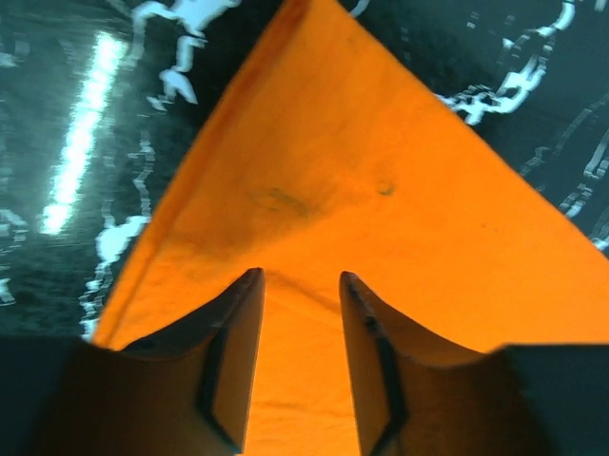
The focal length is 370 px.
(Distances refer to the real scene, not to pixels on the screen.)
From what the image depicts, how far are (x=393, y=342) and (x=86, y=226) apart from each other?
13.3 centimetres

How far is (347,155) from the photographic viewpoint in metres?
0.163

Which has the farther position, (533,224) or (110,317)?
(533,224)

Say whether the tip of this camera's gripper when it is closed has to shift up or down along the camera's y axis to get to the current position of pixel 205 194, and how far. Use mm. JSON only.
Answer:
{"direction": "up", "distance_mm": 35}

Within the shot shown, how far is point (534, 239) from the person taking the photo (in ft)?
0.748

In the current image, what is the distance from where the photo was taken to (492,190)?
0.648 feet

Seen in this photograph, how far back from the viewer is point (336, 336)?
0.737 feet

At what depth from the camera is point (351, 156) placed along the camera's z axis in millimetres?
164

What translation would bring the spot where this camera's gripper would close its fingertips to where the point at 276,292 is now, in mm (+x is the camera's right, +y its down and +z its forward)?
(-13, 12, 44)

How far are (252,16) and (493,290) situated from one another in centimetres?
21.4

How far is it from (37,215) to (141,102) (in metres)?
0.062

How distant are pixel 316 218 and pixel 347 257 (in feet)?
0.105

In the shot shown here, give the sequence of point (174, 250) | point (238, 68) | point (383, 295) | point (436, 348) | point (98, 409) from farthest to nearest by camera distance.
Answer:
point (383, 295) > point (174, 250) > point (238, 68) > point (436, 348) > point (98, 409)

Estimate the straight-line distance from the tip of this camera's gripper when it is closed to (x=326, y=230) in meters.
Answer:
0.039

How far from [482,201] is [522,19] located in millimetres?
86

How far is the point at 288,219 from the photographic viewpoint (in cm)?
17.2

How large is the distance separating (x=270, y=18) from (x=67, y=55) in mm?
70

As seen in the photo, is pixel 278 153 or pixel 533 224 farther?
pixel 533 224

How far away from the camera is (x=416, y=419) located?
6.1 centimetres

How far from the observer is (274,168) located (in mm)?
157

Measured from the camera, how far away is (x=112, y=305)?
171 mm

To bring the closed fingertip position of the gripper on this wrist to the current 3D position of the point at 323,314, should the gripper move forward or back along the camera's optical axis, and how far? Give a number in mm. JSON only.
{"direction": "forward", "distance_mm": 62}

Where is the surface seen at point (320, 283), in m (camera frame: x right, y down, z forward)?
(0.008, 0.028, 0.198)

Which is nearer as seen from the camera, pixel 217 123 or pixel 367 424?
pixel 367 424

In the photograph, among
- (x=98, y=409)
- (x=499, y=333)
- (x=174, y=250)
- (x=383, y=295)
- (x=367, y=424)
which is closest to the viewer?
(x=98, y=409)

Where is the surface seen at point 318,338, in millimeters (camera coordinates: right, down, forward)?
(7, 64, 221)

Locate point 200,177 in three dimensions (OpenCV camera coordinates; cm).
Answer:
(-4.3, -2.2, 15.2)
